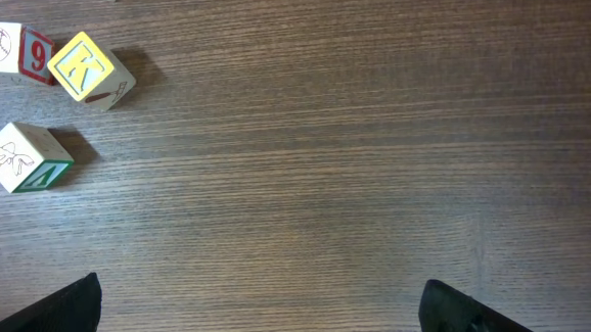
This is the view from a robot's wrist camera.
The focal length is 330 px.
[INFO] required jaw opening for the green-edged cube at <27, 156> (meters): 0.04
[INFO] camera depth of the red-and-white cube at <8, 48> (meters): 0.19
